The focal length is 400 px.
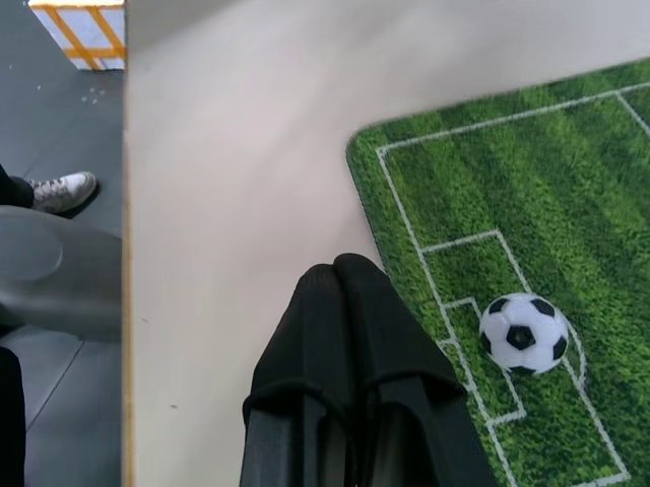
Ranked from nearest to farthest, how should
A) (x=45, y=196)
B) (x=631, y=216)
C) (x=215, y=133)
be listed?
(x=631, y=216), (x=215, y=133), (x=45, y=196)

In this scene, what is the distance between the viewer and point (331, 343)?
0.065 m

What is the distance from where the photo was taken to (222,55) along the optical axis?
195 mm

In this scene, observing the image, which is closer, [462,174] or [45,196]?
[462,174]

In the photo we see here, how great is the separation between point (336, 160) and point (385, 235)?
0.131 ft

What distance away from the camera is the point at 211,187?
16.0 cm

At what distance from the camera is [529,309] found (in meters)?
0.105

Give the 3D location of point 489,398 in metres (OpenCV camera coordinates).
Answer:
(0.049, 0.045, 0.114)

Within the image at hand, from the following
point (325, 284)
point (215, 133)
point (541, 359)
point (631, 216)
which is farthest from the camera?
point (215, 133)

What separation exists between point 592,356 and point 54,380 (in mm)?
932

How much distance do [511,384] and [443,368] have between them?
68 millimetres

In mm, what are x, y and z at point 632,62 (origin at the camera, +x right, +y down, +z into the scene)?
(133, -77, 168)

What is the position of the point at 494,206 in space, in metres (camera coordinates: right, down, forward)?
(0.062, -0.013, 0.142)

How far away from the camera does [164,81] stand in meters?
0.190

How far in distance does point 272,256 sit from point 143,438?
0.070 meters

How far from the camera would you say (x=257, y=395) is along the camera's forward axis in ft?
0.199

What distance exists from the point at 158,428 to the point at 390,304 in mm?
90

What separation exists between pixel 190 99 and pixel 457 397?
0.560 ft

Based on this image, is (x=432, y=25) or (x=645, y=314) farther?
(x=432, y=25)

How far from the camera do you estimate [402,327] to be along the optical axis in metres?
0.067

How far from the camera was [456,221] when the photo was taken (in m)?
0.141

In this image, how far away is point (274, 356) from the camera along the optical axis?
0.065 metres
